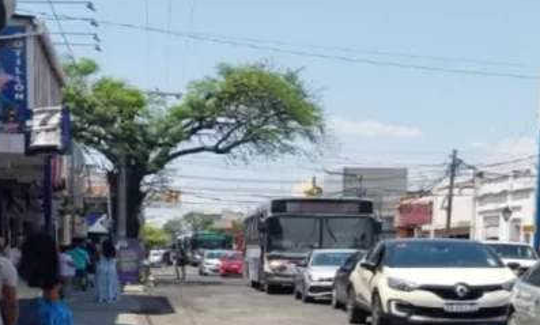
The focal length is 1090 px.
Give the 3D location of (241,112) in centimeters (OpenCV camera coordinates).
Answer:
(-127, -224, 4909)

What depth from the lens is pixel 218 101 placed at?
48.7m

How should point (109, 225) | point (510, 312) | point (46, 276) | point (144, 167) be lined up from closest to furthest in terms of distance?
point (46, 276) < point (510, 312) < point (109, 225) < point (144, 167)

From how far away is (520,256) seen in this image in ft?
79.4

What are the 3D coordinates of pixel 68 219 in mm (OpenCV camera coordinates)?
(-9646, 2754, 52719)

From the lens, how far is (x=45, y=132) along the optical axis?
21464mm

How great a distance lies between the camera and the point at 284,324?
66.1ft

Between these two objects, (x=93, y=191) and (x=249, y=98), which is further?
(x=93, y=191)

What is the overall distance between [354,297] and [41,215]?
69.9 feet

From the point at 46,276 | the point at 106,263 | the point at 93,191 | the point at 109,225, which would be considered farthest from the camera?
the point at 93,191

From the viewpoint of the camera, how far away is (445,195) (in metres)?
65.3

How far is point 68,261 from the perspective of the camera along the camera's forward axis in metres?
23.0

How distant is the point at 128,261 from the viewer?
36.6m

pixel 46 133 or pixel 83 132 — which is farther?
pixel 83 132

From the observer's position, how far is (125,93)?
46885 mm

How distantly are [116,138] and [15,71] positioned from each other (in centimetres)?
2384

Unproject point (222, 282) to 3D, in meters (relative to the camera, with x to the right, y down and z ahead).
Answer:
(-2.03, 5.11, 46.50)

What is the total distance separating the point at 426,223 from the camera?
2633 inches

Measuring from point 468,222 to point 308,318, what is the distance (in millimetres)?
39896

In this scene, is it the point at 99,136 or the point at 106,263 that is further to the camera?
the point at 99,136

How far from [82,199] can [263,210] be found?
17.2 meters

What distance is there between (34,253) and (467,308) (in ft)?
32.4

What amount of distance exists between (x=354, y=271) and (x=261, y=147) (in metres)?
29.9
